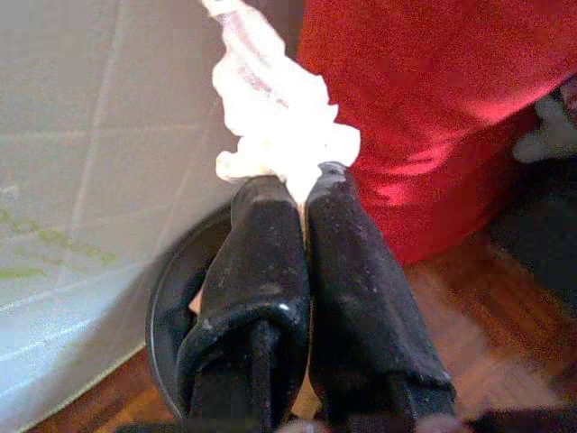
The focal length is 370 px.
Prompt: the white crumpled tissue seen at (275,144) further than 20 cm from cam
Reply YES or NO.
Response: NO.

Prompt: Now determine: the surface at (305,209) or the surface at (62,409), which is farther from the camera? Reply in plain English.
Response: The surface at (62,409) is further away.

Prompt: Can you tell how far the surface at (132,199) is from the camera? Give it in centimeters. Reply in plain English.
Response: It's about 33.3 cm away.

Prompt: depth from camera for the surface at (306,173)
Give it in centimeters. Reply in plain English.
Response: About 8.3 cm.

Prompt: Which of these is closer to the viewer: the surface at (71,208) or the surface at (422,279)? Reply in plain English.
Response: The surface at (71,208), I think.

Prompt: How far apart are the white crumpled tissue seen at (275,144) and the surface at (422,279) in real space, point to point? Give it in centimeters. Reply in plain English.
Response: Estimated: 68.5 cm.

